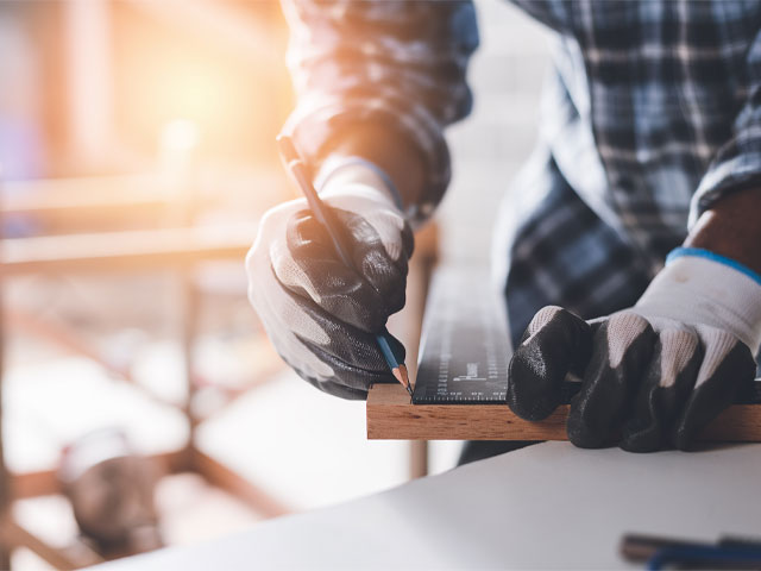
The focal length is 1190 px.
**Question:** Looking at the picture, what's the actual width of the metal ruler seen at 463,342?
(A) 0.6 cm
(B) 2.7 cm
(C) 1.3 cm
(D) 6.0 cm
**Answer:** (D)

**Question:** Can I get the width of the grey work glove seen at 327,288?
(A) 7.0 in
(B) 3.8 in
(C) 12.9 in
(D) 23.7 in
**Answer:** (B)

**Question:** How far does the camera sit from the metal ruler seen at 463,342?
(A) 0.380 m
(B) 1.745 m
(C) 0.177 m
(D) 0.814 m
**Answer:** (D)

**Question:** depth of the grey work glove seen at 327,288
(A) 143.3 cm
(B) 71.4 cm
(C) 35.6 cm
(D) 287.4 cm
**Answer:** (B)

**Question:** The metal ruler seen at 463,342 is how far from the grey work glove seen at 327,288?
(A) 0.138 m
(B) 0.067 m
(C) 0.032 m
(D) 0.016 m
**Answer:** (A)

